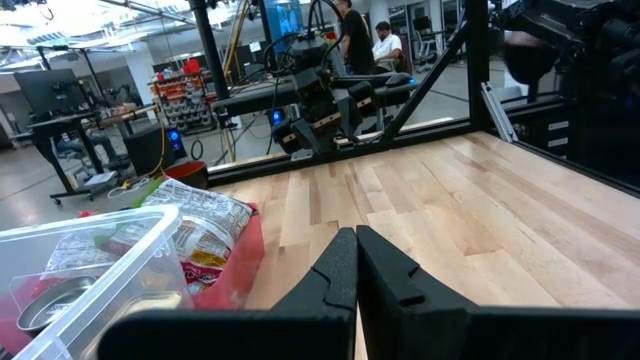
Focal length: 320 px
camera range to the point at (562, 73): 74 cm
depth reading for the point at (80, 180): 450 cm
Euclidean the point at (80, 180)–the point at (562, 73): 547 cm
